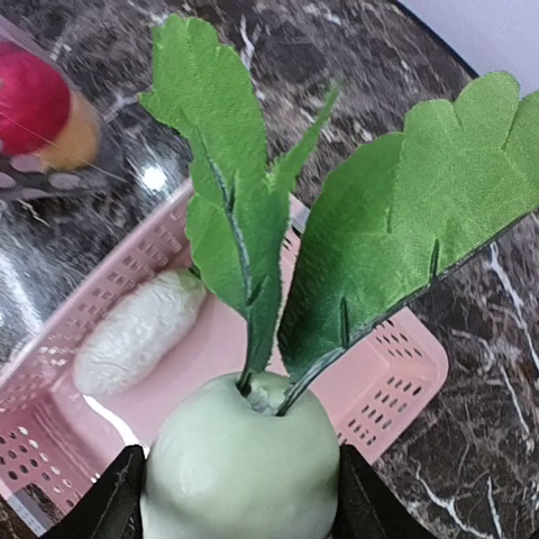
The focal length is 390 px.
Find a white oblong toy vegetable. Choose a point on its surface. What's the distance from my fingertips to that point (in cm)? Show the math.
Where the fingertips would meet: pixel (239, 465), depth ≈ 9.4 cm
White oblong toy vegetable: pixel (156, 314), depth ≈ 26.2 cm
Forward = object depth - fingertip depth = 26.2 - 9.4 = 16.8 cm
Right of the fingertips ≈ -5.7 cm
Down from the fingertips ≈ -2.1 cm
Distance = sqrt(forward^2 + right^2 + down^2) = sqrt(16.8^2 + (-5.7)^2 + (-2.1)^2) = 17.9 cm
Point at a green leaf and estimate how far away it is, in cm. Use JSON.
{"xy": [423, 195], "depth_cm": 6.7}
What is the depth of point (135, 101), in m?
0.346
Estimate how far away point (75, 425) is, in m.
0.296
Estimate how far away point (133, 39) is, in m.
0.361
